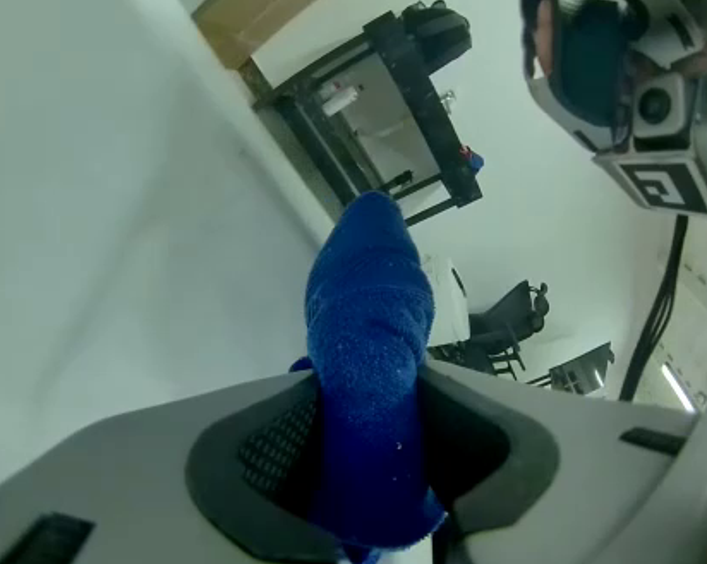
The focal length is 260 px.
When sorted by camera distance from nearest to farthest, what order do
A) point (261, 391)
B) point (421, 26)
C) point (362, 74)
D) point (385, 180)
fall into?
point (261, 391), point (421, 26), point (362, 74), point (385, 180)

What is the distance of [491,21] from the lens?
0.919m

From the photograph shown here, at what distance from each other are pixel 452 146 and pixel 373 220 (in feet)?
4.010

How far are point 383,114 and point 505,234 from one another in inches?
51.02

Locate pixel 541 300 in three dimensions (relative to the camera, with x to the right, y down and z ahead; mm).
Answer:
(1392, 177, 1678)

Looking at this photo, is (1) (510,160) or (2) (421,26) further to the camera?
(1) (510,160)

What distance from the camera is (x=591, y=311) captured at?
7.272 feet

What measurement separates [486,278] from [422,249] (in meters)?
0.653

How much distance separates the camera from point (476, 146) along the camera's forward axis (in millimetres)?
1459

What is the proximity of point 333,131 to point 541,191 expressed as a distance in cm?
157.6

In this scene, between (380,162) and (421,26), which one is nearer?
(421,26)

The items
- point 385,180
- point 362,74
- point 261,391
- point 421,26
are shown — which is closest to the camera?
point 261,391

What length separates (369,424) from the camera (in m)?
0.088

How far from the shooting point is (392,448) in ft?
0.282

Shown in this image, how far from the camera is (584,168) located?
1.410 meters

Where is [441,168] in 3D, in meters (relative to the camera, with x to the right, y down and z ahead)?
(0.435, -0.550, 1.144)

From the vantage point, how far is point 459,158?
1101mm

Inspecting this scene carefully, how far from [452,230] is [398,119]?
2.995 feet

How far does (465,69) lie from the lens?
114.2 centimetres

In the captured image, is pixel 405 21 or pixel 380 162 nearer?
pixel 405 21

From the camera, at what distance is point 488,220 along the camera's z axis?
175.9 centimetres

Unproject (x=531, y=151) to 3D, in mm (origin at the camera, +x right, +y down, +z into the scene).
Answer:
(1233, -872, 1417)

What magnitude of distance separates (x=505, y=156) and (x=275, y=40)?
5.302 ft
